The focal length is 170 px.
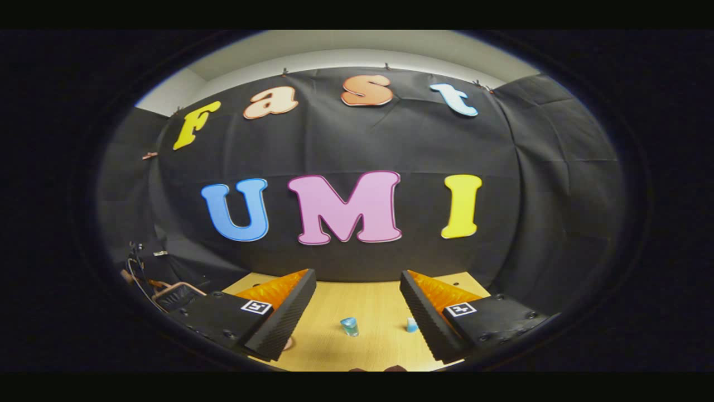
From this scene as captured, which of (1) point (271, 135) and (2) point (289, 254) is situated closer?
(1) point (271, 135)

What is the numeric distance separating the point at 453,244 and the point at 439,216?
0.174 meters

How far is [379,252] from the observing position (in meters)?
0.650

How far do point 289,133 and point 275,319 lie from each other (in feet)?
2.176

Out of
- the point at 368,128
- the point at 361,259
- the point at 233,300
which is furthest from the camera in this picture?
the point at 361,259

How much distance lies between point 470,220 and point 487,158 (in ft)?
1.095

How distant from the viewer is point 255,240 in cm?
65.6

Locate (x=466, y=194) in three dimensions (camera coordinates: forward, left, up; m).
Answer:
(0.572, -0.440, 0.092)

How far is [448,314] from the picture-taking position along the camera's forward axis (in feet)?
0.204

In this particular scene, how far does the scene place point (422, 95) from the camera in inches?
18.74

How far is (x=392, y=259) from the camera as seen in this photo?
661 millimetres

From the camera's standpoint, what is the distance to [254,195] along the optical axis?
0.591 metres

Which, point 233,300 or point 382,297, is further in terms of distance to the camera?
point 382,297

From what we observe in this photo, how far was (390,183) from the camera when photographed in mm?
572

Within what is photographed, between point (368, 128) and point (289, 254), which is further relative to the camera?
point (289, 254)

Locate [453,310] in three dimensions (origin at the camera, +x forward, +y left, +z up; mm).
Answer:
(64, -53, -59)

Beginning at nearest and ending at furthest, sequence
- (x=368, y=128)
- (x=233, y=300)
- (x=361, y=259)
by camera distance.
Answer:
(x=233, y=300), (x=368, y=128), (x=361, y=259)

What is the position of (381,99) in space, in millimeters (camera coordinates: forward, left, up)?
(497, -93, 512)

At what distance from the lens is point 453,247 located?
639 mm

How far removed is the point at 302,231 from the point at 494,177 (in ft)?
2.915

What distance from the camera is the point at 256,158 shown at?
1.839ft

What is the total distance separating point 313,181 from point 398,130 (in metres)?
0.377

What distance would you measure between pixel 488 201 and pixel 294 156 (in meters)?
0.844
